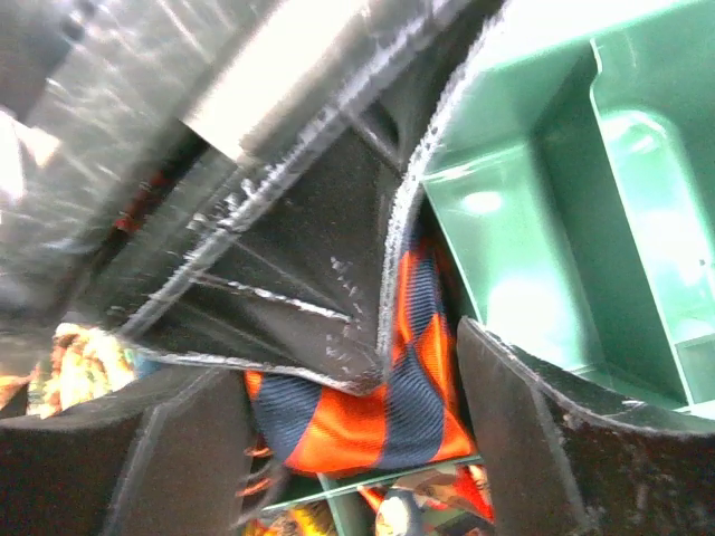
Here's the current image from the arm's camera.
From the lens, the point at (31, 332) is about 2.5 in away.
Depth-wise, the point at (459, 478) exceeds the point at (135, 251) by 2.9 in.
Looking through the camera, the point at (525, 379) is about 3.6 in away.
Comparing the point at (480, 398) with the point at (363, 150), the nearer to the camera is the point at (363, 150).
